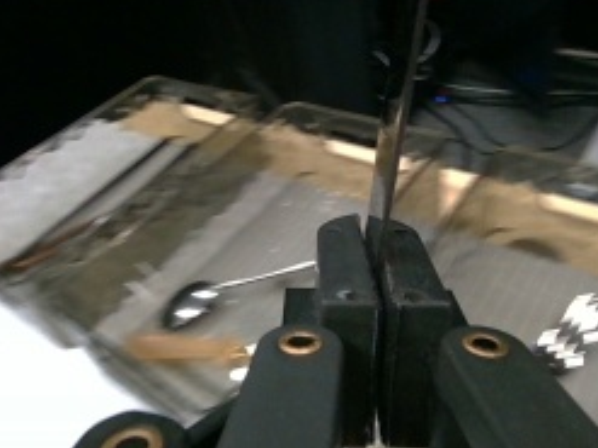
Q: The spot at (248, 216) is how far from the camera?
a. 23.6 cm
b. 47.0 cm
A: b.
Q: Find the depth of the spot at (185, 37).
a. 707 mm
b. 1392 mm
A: b.
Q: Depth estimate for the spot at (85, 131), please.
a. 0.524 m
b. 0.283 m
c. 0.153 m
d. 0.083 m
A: a.
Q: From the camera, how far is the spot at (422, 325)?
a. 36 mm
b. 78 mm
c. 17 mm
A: b.
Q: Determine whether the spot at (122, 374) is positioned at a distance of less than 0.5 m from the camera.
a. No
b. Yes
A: b.
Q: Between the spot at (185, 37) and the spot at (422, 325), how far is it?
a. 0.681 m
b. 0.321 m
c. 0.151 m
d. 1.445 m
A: d.
